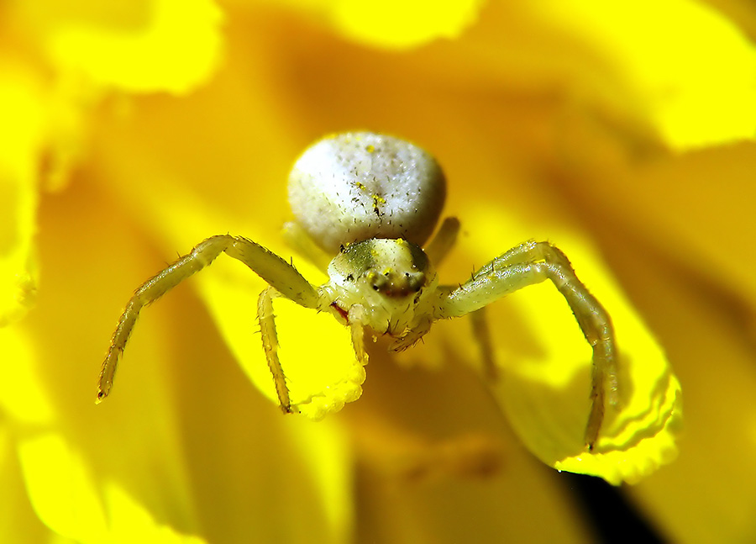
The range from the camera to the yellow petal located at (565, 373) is 4.1 cm.
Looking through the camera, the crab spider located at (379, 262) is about 4.8 cm away.
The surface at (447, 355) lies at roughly 4.4 cm from the camera.
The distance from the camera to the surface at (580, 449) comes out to 3.9 cm.
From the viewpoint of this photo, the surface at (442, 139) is 4.6 cm away.
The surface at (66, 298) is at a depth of 4.1 cm.
